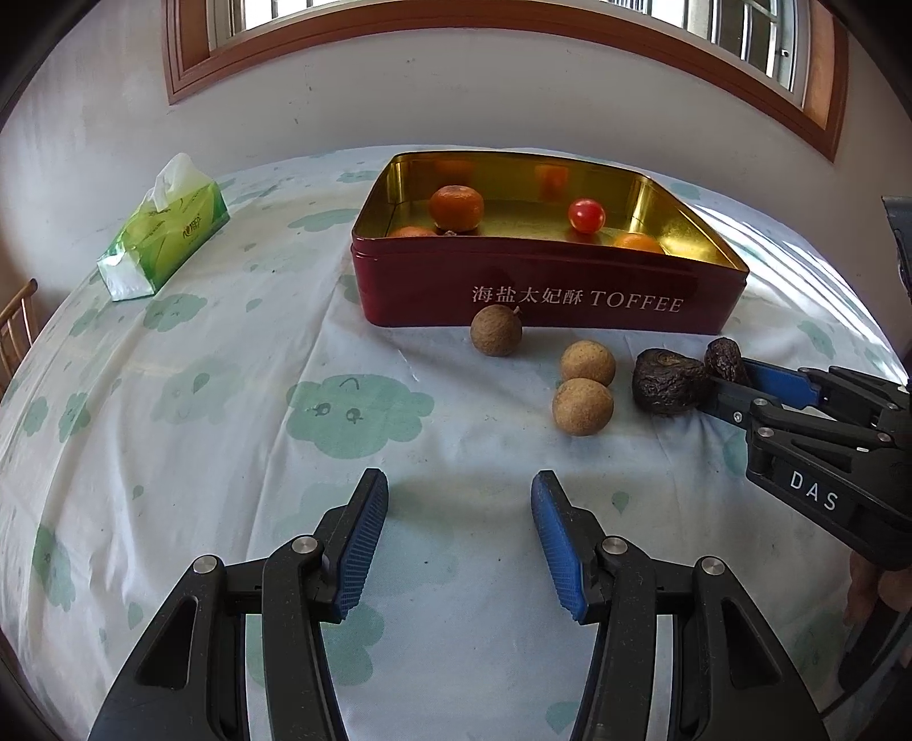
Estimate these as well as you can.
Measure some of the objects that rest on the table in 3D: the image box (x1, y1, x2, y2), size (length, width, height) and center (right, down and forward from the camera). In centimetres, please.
1. brown longan fruit: [552, 378, 614, 436]; [2.3, 1.8, 2.1]; [5.0, 1.7, 13.5] cm
2. brown longan fruit: [470, 304, 522, 357]; [2.3, 1.7, 2.1]; [1.9, -1.6, 16.3] cm

